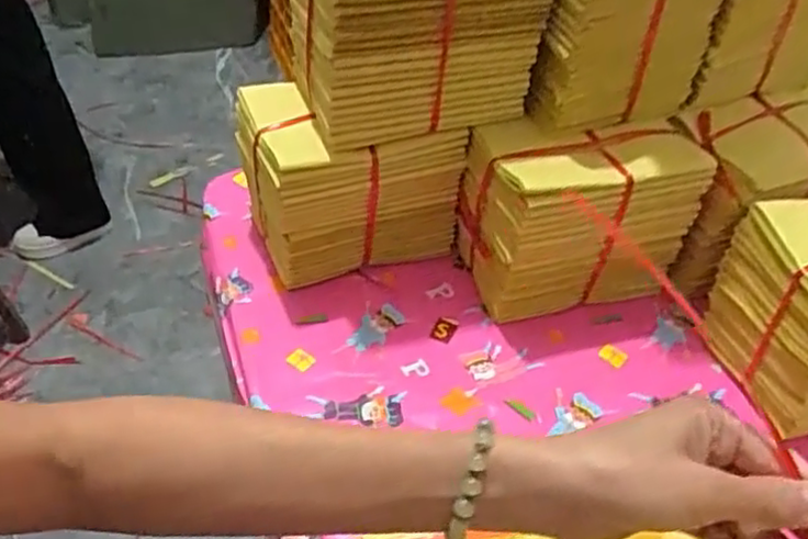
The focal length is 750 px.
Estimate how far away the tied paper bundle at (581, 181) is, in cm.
63.8
